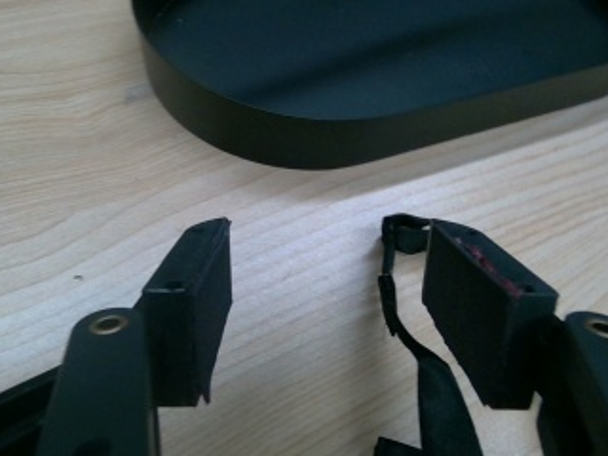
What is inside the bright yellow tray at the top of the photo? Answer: The tray is dark, not bright yellow, and the part in view looks empty.
What's the camera depth reading for the thin strap at 390,308? Answer: 145 millimeters
what depth is the surface at 208,244 at Answer: 88 millimeters
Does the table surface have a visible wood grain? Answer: Yes, it does
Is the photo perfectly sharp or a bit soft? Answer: A bit soft
